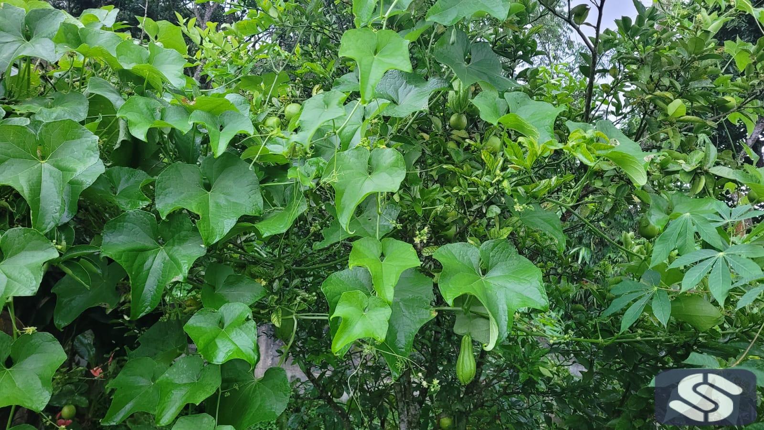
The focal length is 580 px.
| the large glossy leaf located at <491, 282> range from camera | 96.1 cm |
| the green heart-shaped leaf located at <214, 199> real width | 17.8 cm |
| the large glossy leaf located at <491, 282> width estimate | 17.2 cm |
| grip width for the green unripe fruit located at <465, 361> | 3.3 cm |
